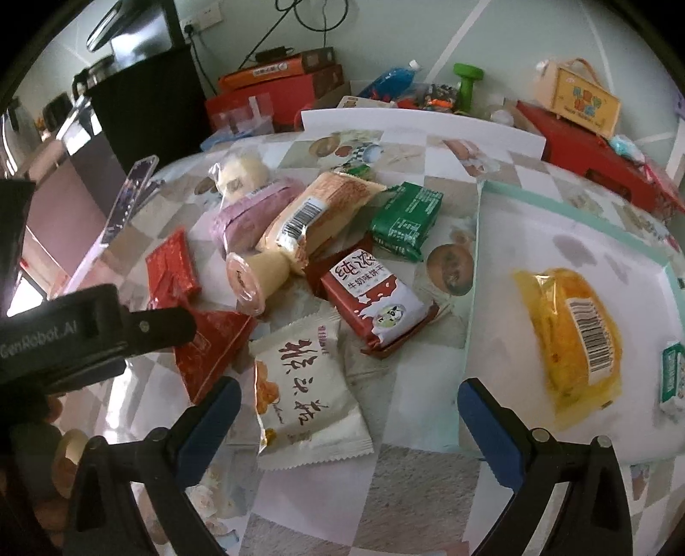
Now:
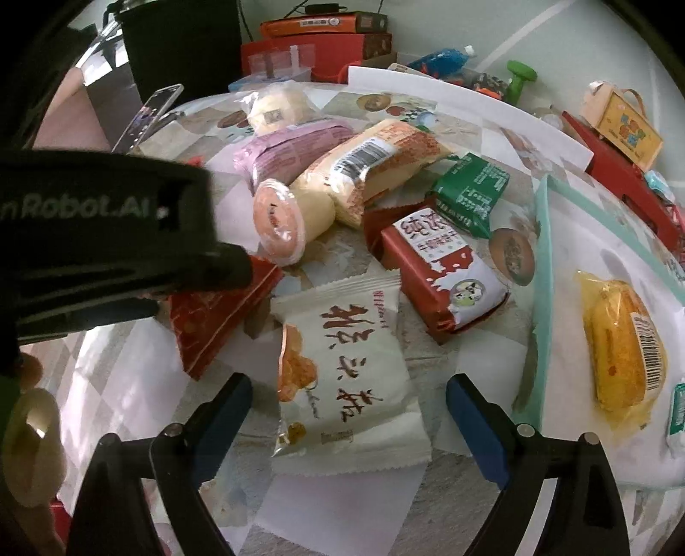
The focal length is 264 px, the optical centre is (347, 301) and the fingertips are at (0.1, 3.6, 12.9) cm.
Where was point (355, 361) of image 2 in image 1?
[305, 380]
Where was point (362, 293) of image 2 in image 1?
[309, 329]
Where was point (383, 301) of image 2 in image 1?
[326, 333]
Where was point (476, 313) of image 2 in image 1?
[399, 331]
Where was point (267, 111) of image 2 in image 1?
[229, 181]
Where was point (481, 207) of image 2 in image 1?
[410, 235]
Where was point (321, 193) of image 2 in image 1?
[275, 253]
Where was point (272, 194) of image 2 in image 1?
[235, 263]
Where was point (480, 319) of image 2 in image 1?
[406, 335]
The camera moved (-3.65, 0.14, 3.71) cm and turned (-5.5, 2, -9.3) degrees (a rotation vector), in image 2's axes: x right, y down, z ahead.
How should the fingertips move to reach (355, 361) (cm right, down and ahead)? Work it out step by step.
Same point in image 1: (305, 380)
Lens distortion: small
With the camera's turn undone = (305, 380) rotated by (5.5, -2, 9.3) degrees = (287, 345)
Disparity in x = 287 − 355 = -68 px
Pixels from centre = 287 − 347 = -60 px
Depth = (focal length × move right − pixels from centre × move ahead) / disparity = (264 × (-3.65) − (-60) × 3.71) / (-68) = (-963.6 − (-222.6)) / (-68) = -741 / (-68) = 10.9 cm
Right of the camera = (x − centre x) × depth / focal length = (355 − 347) × 10.9 / 264 = 0.3 cm
Down from the camera = (y − centre y) × depth / focal length = (361 − 301) × 10.9 / 264 = 2.5 cm
From the fingertips = (right, down, depth) − fingertips = (0.3, 2.5, 10.9) − (0.1, 3.6, 12.9) = (0.2, -1.1, -2.0) cm
Would the fingertips close on that exact spot? maybe
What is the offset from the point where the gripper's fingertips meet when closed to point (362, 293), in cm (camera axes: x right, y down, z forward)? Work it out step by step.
Same point in image 1: (309, 329)
Lens distortion: small
With the camera's turn undone = (309, 329) rotated by (5.5, -2, 9.3) degrees = (298, 296)
Disparity in x = 298 − 362 = -64 px
Pixels from centre = 298 − 347 = -49 px
Depth = (focal length × move right − pixels from centre × move ahead) / disparity = (264 × (-3.65) − (-49) × 3.71) / (-64) = (-963.6 − (-181.79)) / (-64) = -781.81 / (-64) = 12.2 cm
Right of the camera = (x − centre x) × depth / focal length = (362 − 347) × 12.2 / 264 = 0.7 cm
Down from the camera = (y − centre y) × depth / focal length = (293 − 301) × 12.2 / 264 = -0.4 cm
From the fingertips = (right, down, depth) − fingertips = (0.7, -0.4, 12.2) − (0.1, 3.6, 12.9) = (0.6, -4.0, -0.7) cm
Would the fingertips close on that exact spot? no
